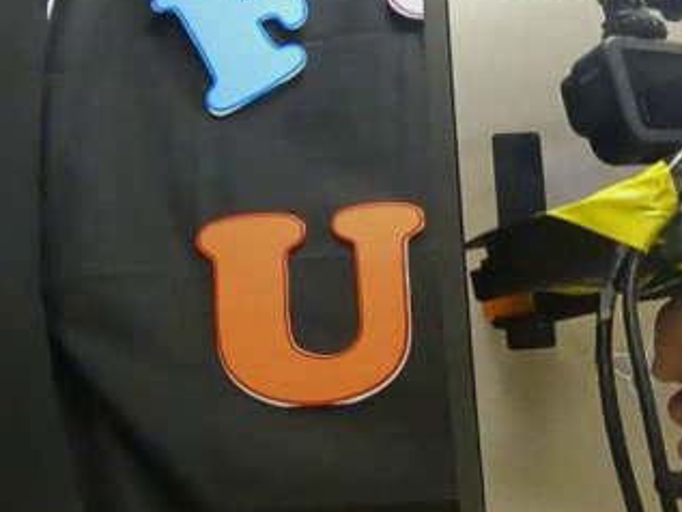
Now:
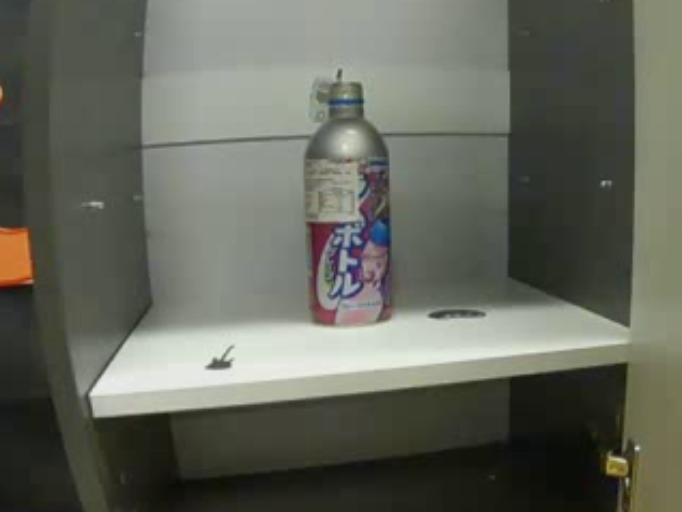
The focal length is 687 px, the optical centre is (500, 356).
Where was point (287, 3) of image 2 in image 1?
hidden
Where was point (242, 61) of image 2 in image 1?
hidden
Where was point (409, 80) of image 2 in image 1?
out of view
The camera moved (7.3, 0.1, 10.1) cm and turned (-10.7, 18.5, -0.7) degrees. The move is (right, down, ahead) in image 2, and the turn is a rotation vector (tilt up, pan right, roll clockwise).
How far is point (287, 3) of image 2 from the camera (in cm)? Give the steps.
In image 1: hidden, so can't triangulate
Estimated depth ~ 52.1 cm
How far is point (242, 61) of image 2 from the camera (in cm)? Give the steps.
In image 1: hidden, so can't triangulate
Estimated depth ~ 52.1 cm
